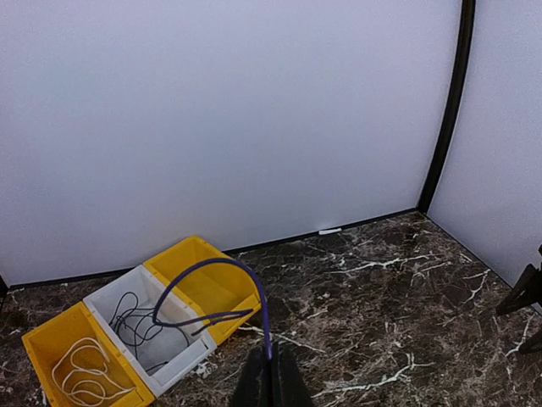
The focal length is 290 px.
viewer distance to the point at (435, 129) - 0.725 m
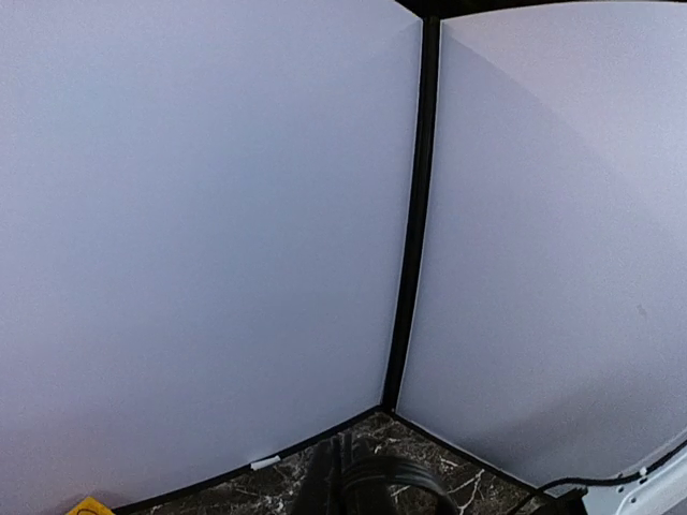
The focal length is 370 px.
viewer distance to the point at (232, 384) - 0.589 m
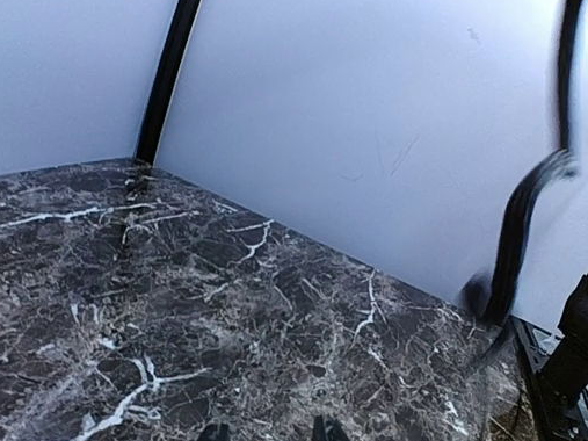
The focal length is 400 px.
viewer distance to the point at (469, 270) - 0.610 m
